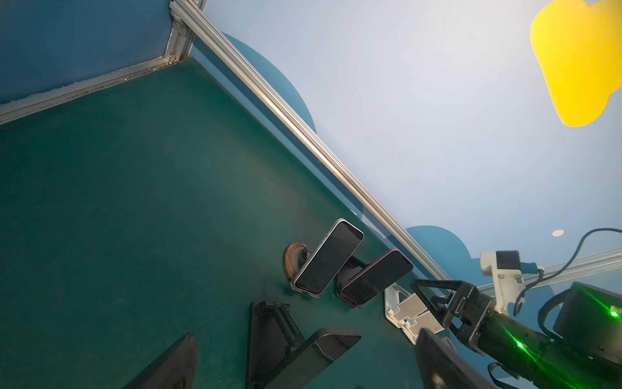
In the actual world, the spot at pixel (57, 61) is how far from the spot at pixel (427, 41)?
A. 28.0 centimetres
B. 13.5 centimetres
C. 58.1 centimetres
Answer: C. 58.1 centimetres
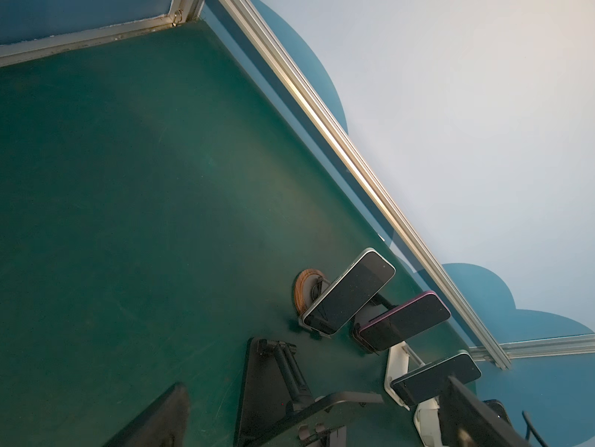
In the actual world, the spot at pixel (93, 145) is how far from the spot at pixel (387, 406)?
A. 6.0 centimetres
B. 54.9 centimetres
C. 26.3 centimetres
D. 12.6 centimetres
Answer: B. 54.9 centimetres
